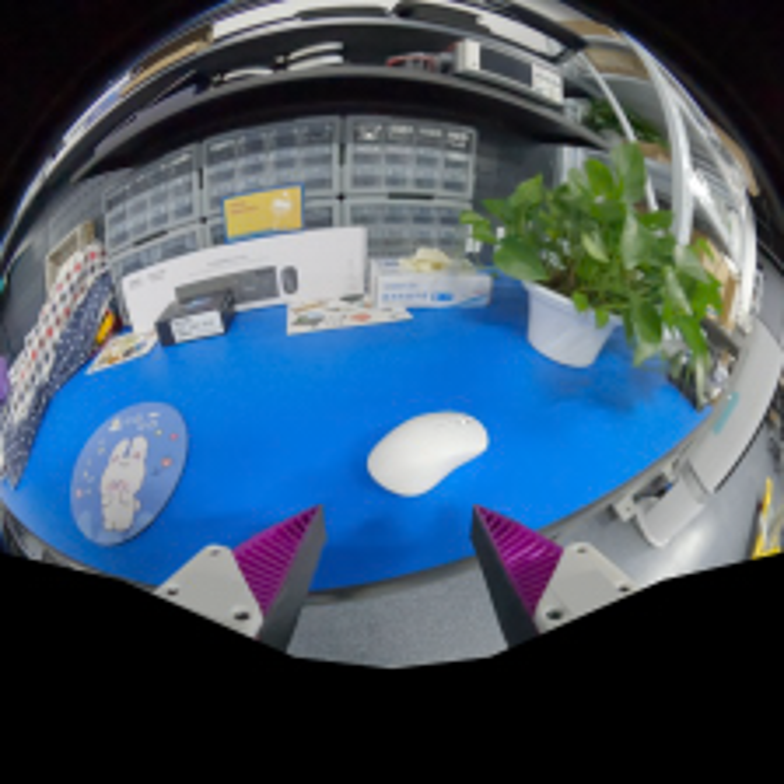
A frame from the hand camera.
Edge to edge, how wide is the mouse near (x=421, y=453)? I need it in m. 0.061 m
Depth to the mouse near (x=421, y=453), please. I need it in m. 0.246 m
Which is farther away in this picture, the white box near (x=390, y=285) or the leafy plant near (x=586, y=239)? The white box
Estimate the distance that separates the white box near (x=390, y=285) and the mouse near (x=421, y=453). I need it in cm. 34.7 cm
